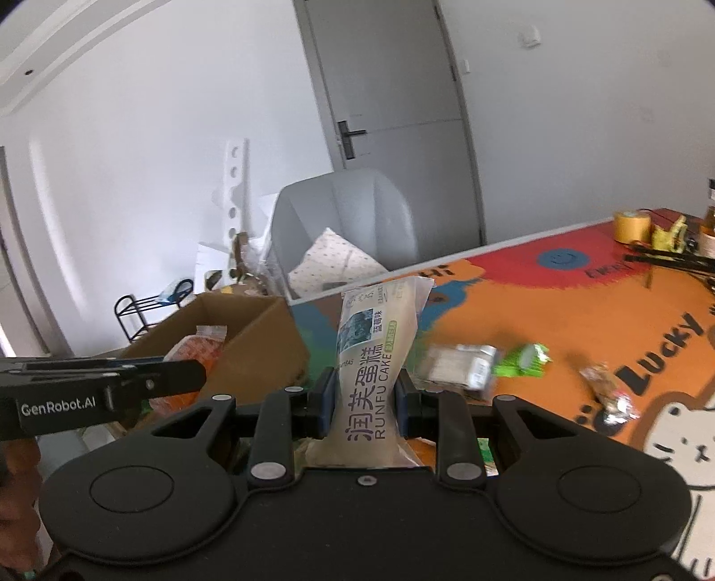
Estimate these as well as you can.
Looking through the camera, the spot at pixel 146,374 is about 12.5 cm away.
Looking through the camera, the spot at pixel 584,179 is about 102.5 cm away.
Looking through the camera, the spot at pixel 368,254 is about 116.4 cm away.
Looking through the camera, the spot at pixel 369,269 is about 109.8 cm away.
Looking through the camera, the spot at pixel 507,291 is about 45.0 cm away.
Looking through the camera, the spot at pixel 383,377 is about 12.4 cm away.
